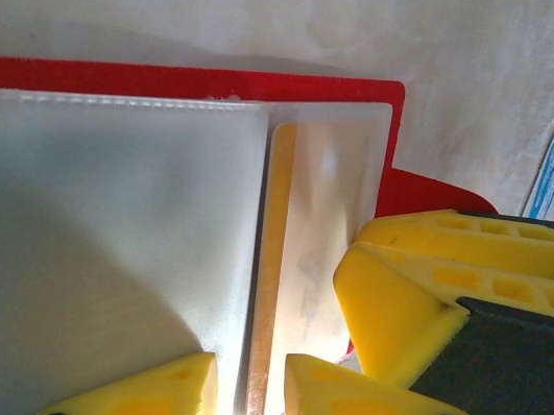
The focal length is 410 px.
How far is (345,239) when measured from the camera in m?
0.132

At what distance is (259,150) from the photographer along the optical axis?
0.285ft

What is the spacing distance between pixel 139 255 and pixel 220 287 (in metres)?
0.023

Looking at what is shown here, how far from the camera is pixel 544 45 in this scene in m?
0.253

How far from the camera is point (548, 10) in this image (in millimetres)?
240

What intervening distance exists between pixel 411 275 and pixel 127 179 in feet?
0.226

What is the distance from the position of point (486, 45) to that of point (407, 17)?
0.249ft

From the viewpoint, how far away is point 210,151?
0.076 m

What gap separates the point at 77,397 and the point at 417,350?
7.1cm

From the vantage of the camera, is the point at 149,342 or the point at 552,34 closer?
the point at 149,342

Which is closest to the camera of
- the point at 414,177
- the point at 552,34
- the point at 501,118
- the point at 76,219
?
the point at 76,219

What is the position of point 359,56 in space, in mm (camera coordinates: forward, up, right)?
(120, 43, 23)

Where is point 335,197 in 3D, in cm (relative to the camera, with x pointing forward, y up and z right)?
(12.0, 0.3, 1.7)

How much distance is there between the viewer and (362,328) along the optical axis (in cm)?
10.9

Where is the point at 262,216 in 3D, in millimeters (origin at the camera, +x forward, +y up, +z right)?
(94, -2, -3)

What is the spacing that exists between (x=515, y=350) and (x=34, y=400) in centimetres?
9.0

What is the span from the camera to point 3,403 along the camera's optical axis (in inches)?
2.28

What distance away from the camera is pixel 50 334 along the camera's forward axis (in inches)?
2.39

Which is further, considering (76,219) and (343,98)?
(343,98)

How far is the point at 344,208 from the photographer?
126 mm

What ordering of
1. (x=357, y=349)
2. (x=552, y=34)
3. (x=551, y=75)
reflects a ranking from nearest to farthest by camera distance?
(x=357, y=349)
(x=552, y=34)
(x=551, y=75)

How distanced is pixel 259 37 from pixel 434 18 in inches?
3.35
